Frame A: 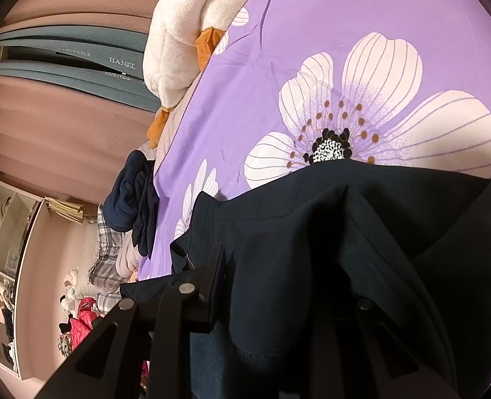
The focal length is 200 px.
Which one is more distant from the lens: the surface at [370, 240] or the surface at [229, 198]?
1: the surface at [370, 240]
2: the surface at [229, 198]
2
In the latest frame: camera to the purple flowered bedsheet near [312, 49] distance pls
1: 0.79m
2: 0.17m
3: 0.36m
2
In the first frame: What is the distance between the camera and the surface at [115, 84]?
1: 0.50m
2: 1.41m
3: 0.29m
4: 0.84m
4
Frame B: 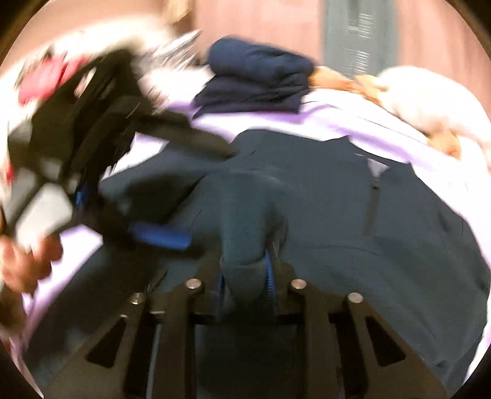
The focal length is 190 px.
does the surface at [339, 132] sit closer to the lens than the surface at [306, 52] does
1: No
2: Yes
2
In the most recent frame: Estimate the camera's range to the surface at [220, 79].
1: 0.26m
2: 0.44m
2
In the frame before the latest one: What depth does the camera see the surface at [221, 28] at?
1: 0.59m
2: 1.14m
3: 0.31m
3
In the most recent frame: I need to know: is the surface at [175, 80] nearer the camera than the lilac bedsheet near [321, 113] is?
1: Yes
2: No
2
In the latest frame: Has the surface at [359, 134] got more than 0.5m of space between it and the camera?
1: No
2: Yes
1
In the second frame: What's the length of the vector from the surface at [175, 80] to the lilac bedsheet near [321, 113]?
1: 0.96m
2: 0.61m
2
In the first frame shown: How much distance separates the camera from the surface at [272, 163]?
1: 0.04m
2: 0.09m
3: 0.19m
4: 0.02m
3
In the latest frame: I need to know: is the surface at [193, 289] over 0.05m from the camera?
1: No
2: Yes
2
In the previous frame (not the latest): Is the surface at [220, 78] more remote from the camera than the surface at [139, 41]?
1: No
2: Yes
1
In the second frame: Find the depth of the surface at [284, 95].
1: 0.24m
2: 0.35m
2
